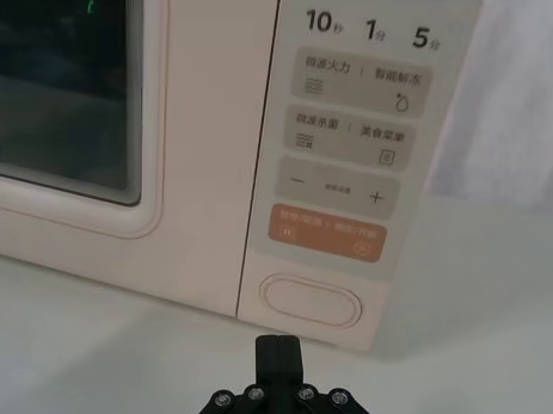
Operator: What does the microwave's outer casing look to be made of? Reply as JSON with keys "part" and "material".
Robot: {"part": "outer casing", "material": "plastic or painted metal"}
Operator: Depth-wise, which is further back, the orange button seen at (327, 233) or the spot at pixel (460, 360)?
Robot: The spot at pixel (460, 360)
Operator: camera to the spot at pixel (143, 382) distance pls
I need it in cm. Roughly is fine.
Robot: 25 centimetres
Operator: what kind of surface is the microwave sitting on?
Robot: Plain white surface
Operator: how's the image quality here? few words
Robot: Dim, soft and slightly blurry
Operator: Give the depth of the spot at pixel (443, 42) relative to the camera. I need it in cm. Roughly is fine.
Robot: 19 centimetres
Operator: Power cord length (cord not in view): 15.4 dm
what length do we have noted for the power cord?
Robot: The power cord is noted as 15.4 dm long.
